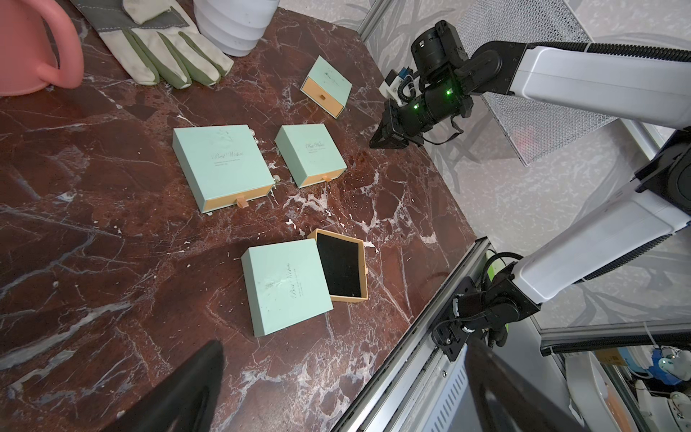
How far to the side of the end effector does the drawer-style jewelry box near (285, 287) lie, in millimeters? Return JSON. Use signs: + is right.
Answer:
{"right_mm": -70}
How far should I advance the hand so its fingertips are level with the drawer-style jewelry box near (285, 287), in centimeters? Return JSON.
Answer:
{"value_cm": 15.8}
